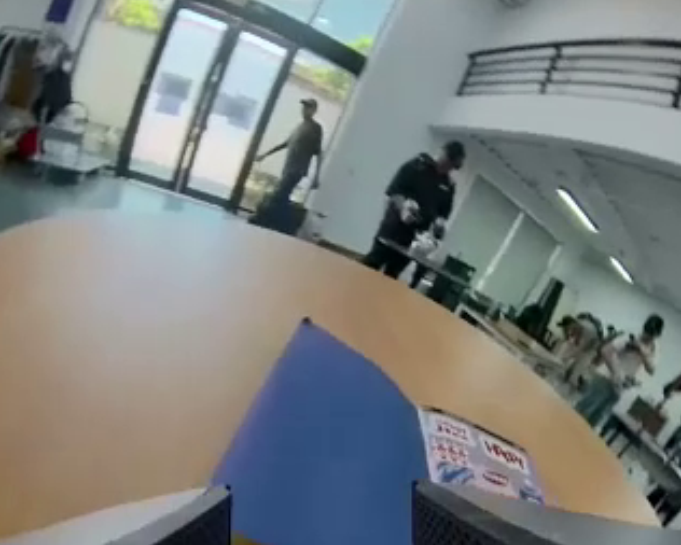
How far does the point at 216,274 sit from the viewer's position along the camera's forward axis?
40.3 cm

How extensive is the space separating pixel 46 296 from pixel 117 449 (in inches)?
6.71

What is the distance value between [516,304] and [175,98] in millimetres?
7021

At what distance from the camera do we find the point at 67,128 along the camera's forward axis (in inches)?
109.31

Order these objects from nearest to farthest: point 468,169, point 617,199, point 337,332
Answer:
point 337,332
point 617,199
point 468,169

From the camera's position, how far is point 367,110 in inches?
165.60

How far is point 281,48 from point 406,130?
6.410ft

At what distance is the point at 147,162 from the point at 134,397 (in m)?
4.547

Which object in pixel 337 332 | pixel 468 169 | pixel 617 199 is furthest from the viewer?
pixel 468 169

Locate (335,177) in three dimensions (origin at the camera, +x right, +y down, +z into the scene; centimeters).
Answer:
(-6.8, -129.0, 441.3)

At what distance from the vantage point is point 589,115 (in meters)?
2.459

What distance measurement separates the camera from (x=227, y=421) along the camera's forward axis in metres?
0.203

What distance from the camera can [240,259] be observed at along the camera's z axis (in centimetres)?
48.3

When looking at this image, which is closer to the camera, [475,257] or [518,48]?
[518,48]

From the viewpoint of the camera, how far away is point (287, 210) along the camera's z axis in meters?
4.073

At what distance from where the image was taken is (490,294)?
20.360 ft

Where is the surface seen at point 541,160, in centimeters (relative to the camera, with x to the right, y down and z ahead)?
(265.9, -156.1, 397.4)

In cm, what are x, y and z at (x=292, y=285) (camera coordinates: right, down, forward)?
(-7.2, 1.9, 48.3)

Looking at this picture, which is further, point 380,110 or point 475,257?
point 475,257

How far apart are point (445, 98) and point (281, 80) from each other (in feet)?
7.413

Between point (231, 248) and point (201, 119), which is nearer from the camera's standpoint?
point (231, 248)

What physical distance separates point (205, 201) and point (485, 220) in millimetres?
4522

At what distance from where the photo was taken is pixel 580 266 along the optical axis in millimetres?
5979
